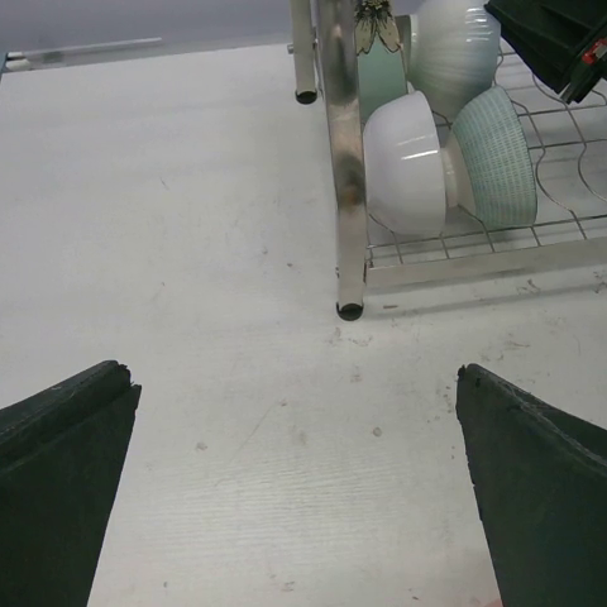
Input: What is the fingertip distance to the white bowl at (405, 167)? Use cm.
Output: 27.3
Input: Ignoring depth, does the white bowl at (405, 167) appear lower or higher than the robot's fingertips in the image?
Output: higher
